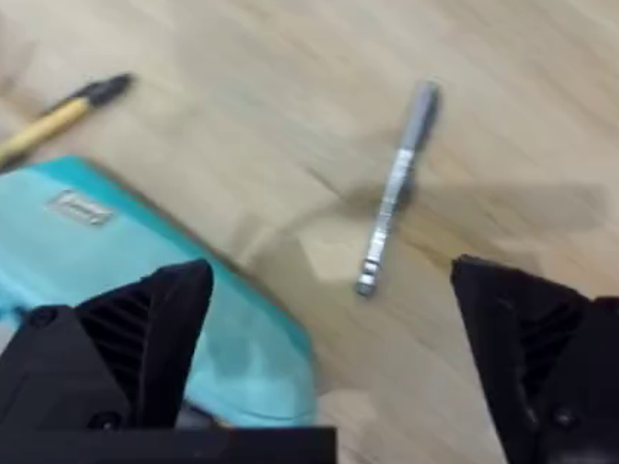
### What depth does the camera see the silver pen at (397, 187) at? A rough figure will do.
0.34 m

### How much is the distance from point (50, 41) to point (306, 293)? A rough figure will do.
0.24 m

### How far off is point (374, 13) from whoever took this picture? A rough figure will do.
0.34 m

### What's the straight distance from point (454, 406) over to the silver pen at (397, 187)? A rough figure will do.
0.15 m

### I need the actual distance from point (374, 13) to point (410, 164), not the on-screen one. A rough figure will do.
0.10 m

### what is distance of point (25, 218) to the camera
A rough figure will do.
0.30 m

